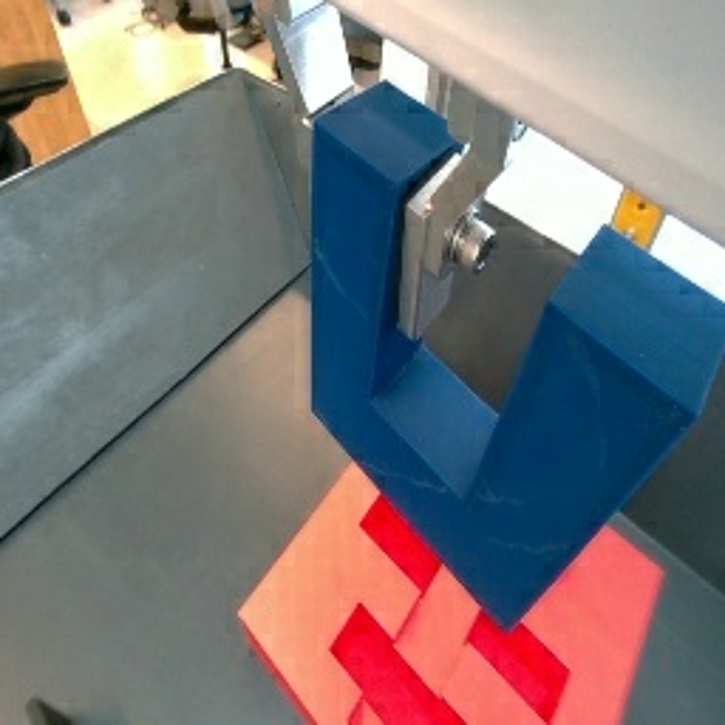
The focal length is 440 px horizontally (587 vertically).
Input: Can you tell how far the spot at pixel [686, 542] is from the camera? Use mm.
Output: 386 mm
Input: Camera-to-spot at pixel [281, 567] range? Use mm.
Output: 337 mm
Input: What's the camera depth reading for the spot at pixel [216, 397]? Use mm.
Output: 483 mm
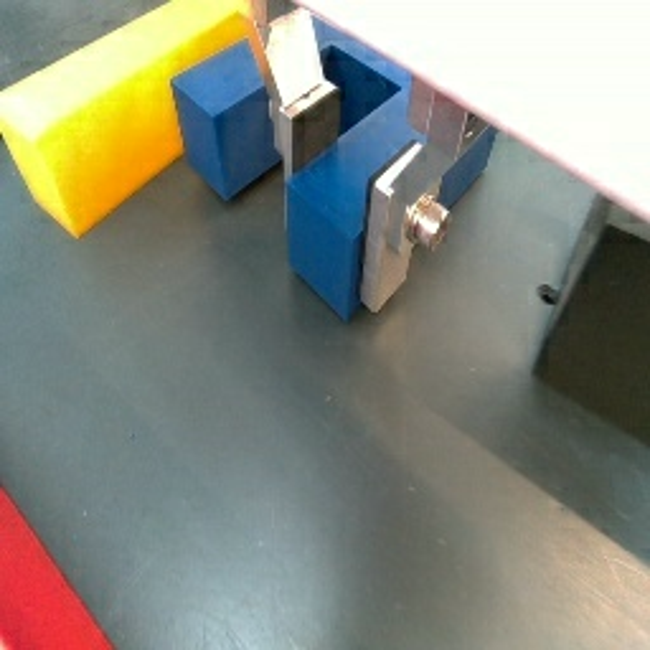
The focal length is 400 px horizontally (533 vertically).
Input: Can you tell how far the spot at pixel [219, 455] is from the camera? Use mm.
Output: 121 mm
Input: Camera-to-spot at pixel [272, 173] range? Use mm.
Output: 192 mm
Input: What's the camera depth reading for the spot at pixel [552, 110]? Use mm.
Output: 62 mm
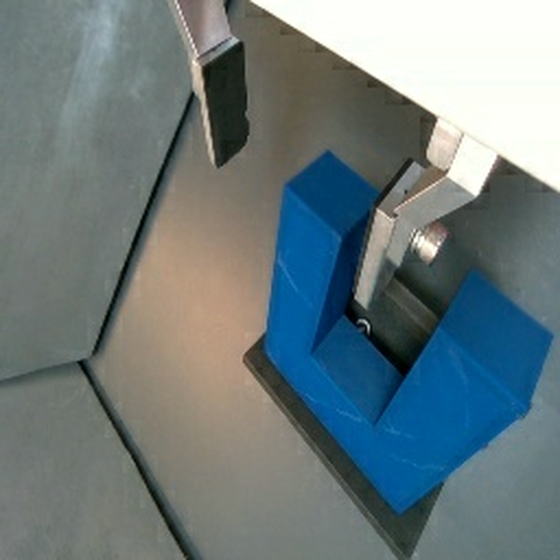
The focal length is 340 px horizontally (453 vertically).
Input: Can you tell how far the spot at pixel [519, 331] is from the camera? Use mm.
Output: 114 mm
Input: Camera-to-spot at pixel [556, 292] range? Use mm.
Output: 171 mm
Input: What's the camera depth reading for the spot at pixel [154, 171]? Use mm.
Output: 288 mm
